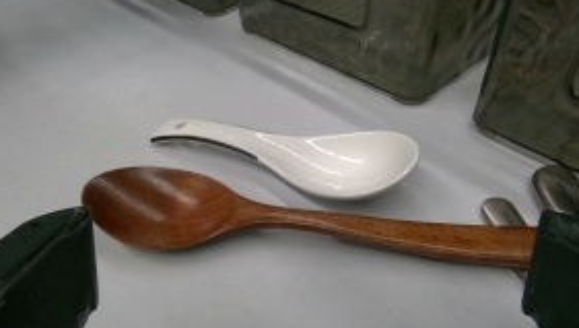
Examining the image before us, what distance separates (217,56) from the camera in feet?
0.966

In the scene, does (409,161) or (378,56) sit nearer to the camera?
(409,161)

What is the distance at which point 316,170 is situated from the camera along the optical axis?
0.193m

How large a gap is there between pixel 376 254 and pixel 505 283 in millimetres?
45

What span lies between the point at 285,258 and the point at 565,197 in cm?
11.1

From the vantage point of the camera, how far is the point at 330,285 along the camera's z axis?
16.2cm

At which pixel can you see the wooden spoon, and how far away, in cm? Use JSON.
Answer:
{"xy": [281, 213], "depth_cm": 17.3}

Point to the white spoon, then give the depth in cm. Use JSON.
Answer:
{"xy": [312, 159], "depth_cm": 19.7}

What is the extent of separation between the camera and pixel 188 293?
0.535 feet

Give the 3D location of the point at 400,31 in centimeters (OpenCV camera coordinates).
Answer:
(5.2, -6.2, 21.7)

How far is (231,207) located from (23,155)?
0.135 metres

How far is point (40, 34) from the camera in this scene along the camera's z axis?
1.141 feet

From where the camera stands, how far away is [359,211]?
0.187 metres

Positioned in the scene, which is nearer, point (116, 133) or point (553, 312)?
point (553, 312)

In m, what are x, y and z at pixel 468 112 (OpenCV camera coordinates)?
(0.089, -0.025, 0.230)

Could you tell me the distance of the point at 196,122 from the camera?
221 mm

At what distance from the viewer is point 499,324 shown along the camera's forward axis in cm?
14.7

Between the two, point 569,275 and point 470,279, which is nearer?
point 569,275

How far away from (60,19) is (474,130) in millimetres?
329
